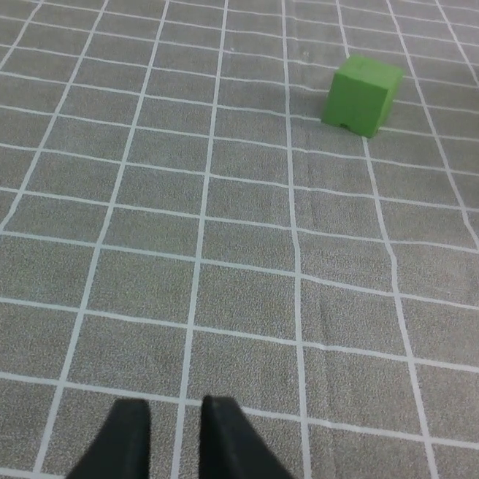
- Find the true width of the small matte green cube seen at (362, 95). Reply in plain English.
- For the small matte green cube seen at (362, 95), the width is 3.9 cm.
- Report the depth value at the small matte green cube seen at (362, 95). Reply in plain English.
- The distance from the camera to the small matte green cube seen at (362, 95) is 40.9 cm.
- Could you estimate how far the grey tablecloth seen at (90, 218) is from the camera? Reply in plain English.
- In this image, the depth of the grey tablecloth seen at (90, 218) is roughly 33.4 cm.
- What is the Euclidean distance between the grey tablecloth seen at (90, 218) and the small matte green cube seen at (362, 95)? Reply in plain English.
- Going straight from the grey tablecloth seen at (90, 218) to the small matte green cube seen at (362, 95) covers 19.6 cm.
